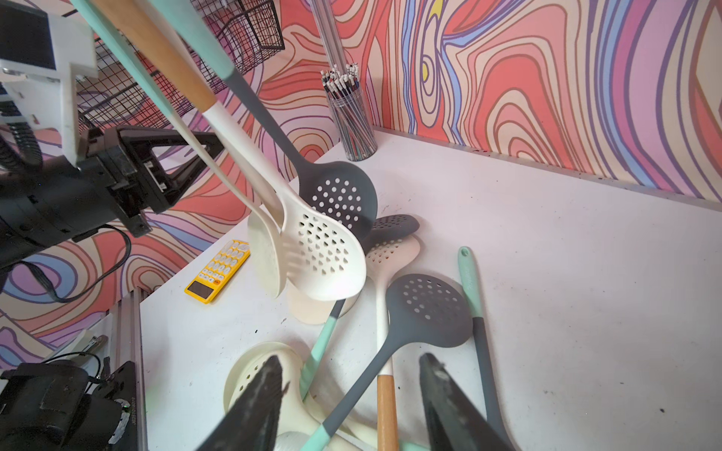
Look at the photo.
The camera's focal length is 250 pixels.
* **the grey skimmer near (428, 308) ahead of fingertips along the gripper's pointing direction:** 6.3 inches.
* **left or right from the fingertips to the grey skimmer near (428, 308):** Right.
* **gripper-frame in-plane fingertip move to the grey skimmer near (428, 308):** Right 3.6 inches, down 4.9 inches.
